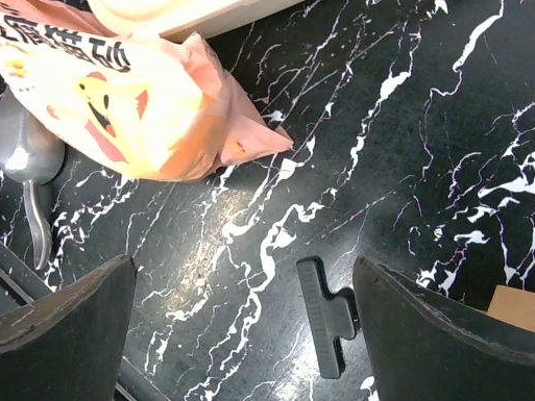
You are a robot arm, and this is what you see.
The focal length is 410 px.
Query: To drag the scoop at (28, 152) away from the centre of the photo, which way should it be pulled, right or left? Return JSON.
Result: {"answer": "left"}
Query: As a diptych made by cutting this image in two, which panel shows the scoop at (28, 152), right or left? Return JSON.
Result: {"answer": "left"}
